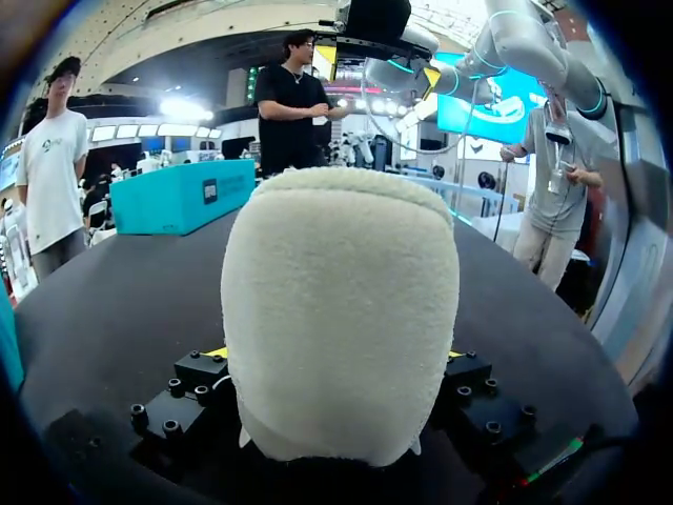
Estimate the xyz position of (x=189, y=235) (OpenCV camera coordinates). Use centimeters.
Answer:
(-28.2, -4.3, 36.5)

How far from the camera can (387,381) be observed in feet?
0.152

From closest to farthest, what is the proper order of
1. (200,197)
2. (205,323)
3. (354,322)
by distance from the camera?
(354,322)
(205,323)
(200,197)

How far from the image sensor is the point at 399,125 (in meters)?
4.777

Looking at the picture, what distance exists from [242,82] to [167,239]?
5811mm

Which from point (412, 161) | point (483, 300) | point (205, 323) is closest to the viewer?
point (205, 323)

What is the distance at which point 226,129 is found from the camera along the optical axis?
4233mm

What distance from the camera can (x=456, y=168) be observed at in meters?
3.499

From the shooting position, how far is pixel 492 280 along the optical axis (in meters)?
0.252

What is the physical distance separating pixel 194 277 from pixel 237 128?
546.8 cm

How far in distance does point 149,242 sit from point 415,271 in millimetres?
479

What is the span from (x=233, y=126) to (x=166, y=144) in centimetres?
178.0

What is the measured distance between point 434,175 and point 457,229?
4111 mm

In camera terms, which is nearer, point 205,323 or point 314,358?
point 314,358

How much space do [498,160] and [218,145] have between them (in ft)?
19.378

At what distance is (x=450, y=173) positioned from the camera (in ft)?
12.395

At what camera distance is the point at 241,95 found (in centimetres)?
399.6

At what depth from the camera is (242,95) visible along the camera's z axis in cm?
399.7

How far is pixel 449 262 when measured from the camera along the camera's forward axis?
5.0 cm

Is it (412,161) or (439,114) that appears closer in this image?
(439,114)

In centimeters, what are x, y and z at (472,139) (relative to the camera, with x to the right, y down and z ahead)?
(249.4, -213.5, 304.8)

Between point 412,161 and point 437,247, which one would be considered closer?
point 437,247

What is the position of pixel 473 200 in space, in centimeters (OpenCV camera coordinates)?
(229.5, -94.1, 308.4)
